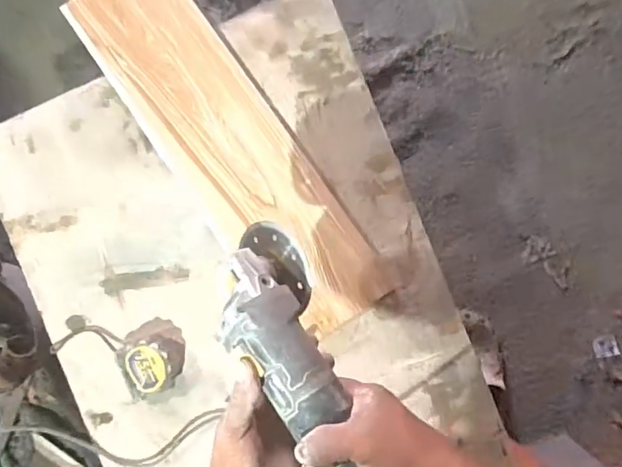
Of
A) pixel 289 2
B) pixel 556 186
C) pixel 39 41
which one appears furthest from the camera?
pixel 556 186

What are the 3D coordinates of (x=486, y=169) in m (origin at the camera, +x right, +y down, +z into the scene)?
(0.374, -0.135, 1.118)

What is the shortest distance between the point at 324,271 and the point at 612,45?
87.4 centimetres

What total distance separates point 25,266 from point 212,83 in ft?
1.34

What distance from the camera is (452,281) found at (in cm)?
113.0

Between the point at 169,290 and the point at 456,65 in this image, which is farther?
the point at 456,65

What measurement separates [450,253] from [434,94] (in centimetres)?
34.4

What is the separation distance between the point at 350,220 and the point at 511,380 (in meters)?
0.62

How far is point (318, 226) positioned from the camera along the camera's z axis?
2.425ft

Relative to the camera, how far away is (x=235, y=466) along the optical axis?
427 mm

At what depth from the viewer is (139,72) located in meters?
0.74

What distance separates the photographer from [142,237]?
2.489ft

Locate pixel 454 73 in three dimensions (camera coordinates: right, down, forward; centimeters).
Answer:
(30.6, -34.2, 112.4)

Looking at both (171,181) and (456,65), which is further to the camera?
(456,65)

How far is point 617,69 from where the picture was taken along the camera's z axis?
115.3 centimetres

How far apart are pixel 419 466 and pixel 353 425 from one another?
58 millimetres

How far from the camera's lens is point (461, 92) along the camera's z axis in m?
1.12

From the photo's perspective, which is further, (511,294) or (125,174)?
(511,294)

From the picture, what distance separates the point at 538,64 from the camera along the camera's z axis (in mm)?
1138

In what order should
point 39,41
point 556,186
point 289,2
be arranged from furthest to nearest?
point 556,186 → point 39,41 → point 289,2

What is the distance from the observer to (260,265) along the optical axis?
1.598ft

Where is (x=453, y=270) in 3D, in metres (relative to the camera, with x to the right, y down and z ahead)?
(0.310, 0.083, 1.130)

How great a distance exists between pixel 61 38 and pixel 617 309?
1.31 m
